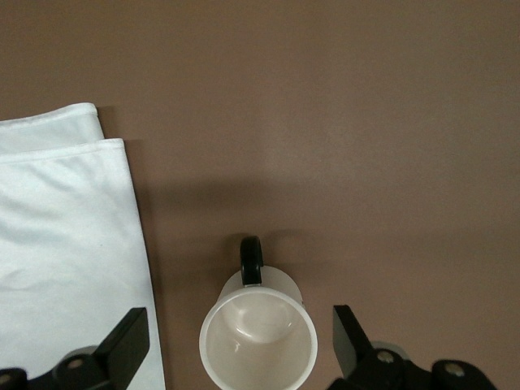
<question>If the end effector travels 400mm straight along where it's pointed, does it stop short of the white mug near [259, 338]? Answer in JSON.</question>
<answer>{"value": false}</answer>
